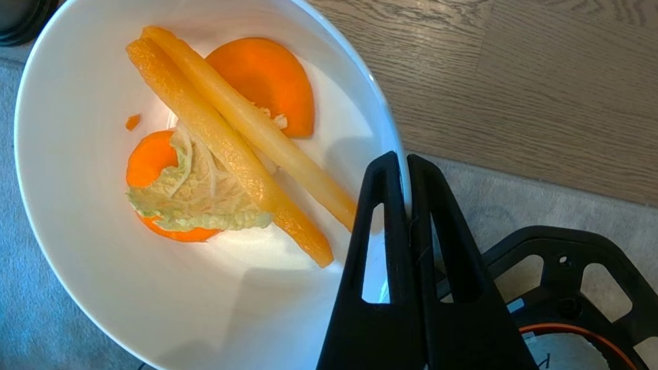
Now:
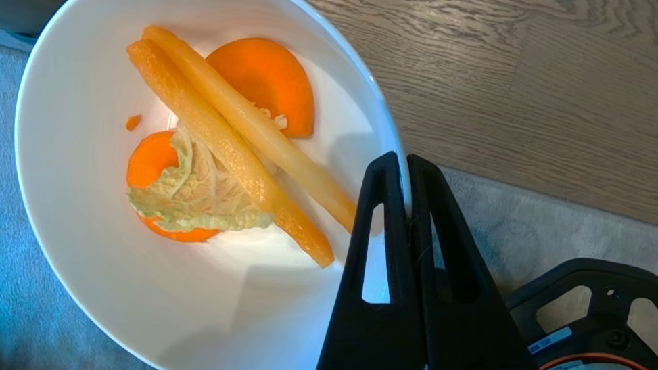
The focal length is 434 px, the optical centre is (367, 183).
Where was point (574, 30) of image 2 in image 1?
[537, 9]
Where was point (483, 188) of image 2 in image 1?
[455, 172]
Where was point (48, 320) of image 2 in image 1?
[19, 330]
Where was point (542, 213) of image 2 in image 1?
[515, 194]
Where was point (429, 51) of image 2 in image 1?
[393, 35]
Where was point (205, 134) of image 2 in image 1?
moved
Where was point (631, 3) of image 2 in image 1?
out of view
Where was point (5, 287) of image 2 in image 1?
out of view
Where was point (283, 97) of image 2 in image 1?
moved
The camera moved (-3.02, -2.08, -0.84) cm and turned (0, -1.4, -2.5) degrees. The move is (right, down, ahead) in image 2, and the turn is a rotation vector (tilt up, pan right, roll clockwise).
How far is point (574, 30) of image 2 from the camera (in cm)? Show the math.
Same point in image 1: (537, 9)
Lens distortion: small
With the camera's turn undone = (537, 9) rotated by (0, 1.4, 2.5) degrees = (557, 15)
Parallax in x = 557 − 574 = -17 px
Pixels from centre = 557 − 367 = 190 px
Depth = (focal length × move right − pixels from centre × move ahead) / parallax = (434 × (-3.02) − 190 × (-0.84)) / (-17) = (-1310.68 − (-159.6)) / (-17) = -1151.08 / (-17) = 67.7 cm
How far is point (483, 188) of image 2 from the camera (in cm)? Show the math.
Same point in image 1: (455, 172)
Lens distortion: small
With the camera's turn undone = (455, 172) rotated by (0, 1.4, 2.5) degrees = (466, 176)
Parallax in x = 466 − 483 = -17 px
Pixels from centre = 466 − 367 = 99 px
Depth = (focal length × move right − pixels from centre × move ahead) / parallax = (434 × (-3.02) − 99 × (-0.84)) / (-17) = (-1310.68 − (-83.16)) / (-17) = -1227.52 / (-17) = 72.2 cm
